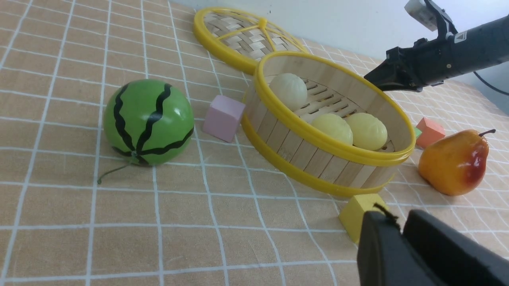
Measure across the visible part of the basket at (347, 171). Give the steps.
True size ~ 19.0 cm
Edge pixels: (251, 85), (397, 166)
Size in pixels = sqrt((397 - 251)**2 + (166 - 85)**2) = 167 px
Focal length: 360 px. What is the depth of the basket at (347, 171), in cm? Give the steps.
Distance from the camera = focal length * true size / size in pixels = 360 * 19.0 / 167 = 41.0 cm
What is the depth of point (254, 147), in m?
0.420
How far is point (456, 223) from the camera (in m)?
0.460
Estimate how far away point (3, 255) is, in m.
0.227
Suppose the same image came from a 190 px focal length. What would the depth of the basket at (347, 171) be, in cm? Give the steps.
Distance from the camera = focal length * true size / size in pixels = 190 * 19.0 / 167 = 21.6 cm
